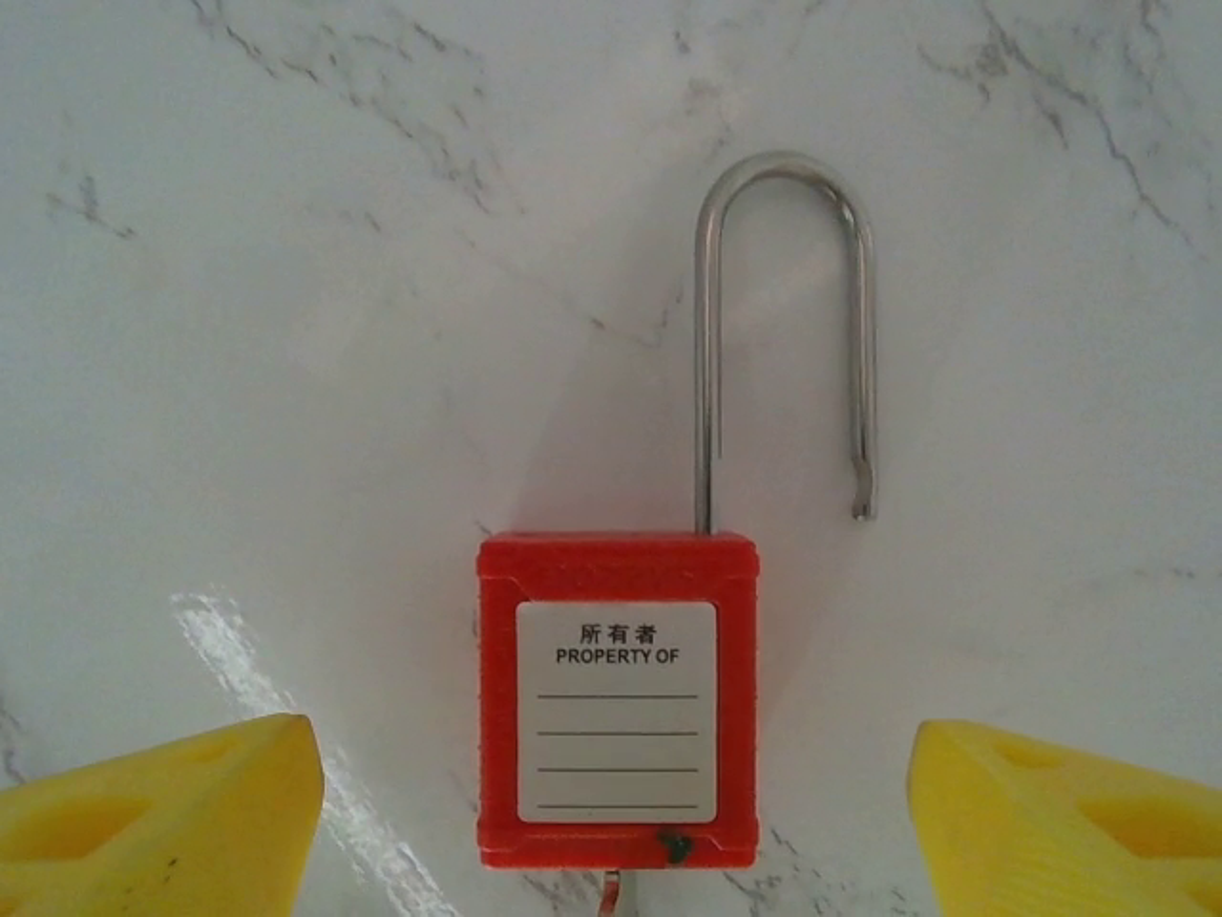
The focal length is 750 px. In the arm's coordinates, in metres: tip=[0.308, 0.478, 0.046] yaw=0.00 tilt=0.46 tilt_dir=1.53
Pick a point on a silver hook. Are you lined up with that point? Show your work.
Silver hook: at (760, 167)
Going straight down, the gripper lands at: (613, 729)
Offset right in the picture: about 0.024 m
Offset up in the picture: about 0.085 m
Picture right, in the arm's axes = (cos(yaw), sin(yaw)) = (cos(0.00), sin(0.00)) = (1.000, 0.000)
Picture up, in the arm's axes = (-sin(yaw), cos(yaw)) = (0.000, 1.000)
Move = offset right * picture right + offset up * picture up = 0.024 * (1.000, 0.000) + 0.085 * (0.000, 1.000) = (0.024, 0.085) m
Goal = tip + move = (0.308, 0.478) + (0.024, 0.085) = (0.332, 0.563) m
Length of the move = sqrt(0.024^2 + 0.085^2) = 0.088 m
Lined up (within 0.02 m)? 0.088 >= 0.02, so no
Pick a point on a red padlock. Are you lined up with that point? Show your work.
Red padlock: at (617, 635)
Going straight down, the gripper lands at: (613, 729)
Offset right in the picture: about 0.000 m
Offset up in the picture: about 0.013 m
Picture right, in the arm's axes = (cos(yaw), sin(yaw)) = (cos(0.00), sin(0.00)) = (1.000, 0.000)
Picture up, in the arm's axes = (-sin(yaw), cos(yaw)) = (0.000, 1.000)
Move = offset right * picture right + offset up * picture up = 0.000 * (1.000, 0.000) + 0.013 * (0.000, 1.000) = (0.000, 0.013) m
Goal = tip + move = (0.308, 0.478) + (0.000, 0.013) = (0.308, 0.491) m
Length of the move = sqrt(0.000^2 + 0.013^2) = 0.013 m
Lined up (within 0.02 m)? 0.013 < 0.02, so yes
